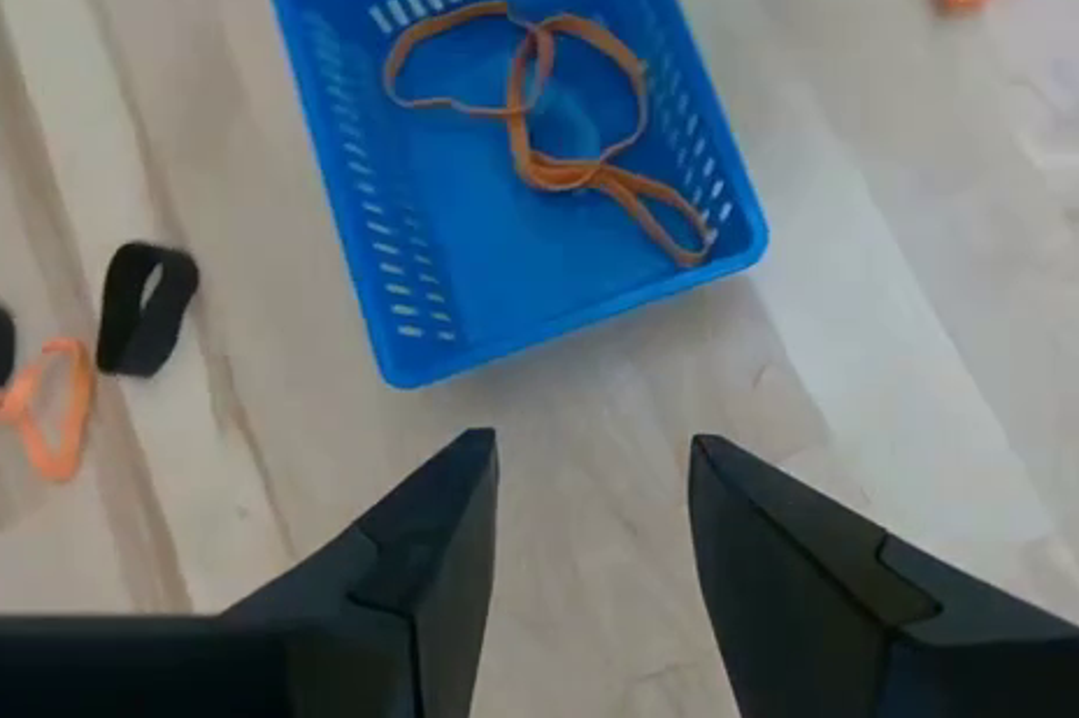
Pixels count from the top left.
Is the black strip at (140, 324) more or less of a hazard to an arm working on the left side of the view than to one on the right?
More.

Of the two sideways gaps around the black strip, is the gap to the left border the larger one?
No.

